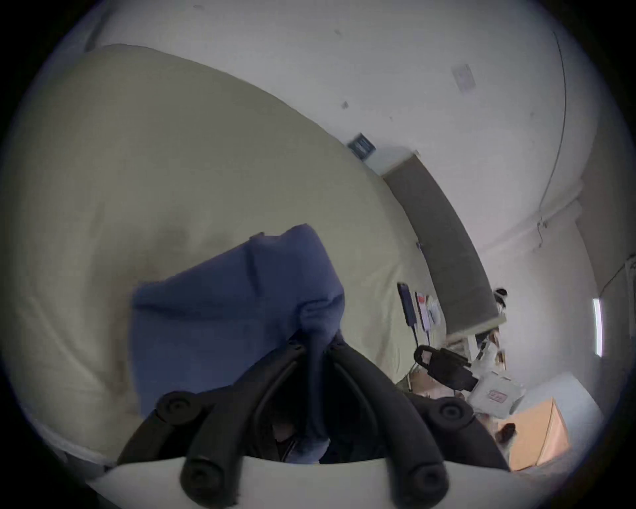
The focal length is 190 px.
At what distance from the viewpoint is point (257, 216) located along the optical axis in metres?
0.291

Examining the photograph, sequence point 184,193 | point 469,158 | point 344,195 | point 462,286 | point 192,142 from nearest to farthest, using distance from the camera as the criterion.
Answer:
1. point 184,193
2. point 192,142
3. point 344,195
4. point 462,286
5. point 469,158

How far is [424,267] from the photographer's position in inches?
33.17

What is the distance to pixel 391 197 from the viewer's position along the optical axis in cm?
103.8

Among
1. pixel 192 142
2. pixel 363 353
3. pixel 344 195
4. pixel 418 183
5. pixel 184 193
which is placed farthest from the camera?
pixel 418 183

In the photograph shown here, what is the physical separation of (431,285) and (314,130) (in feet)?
3.069

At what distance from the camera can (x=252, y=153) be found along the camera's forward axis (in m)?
0.351

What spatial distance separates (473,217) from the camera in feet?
5.373

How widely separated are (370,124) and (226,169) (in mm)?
1035

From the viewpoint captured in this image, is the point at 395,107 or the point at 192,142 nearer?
the point at 192,142

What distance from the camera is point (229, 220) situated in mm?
249

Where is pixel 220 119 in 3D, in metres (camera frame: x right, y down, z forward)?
(-0.229, -0.320, 0.326)

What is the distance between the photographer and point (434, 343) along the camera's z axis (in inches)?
24.84

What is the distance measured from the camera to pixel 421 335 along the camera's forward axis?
569 mm

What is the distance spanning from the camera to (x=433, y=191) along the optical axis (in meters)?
0.935

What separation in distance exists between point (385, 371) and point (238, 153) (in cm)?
56.3

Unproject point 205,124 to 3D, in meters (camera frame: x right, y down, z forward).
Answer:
(-0.237, -0.275, 0.285)

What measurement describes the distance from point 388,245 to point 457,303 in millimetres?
516

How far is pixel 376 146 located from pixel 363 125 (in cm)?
19.0

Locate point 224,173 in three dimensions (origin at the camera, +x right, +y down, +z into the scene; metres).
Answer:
(-0.160, -0.140, 0.274)

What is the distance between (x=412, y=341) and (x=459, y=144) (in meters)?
1.533

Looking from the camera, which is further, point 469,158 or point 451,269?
point 469,158

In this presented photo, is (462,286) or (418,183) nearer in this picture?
(462,286)
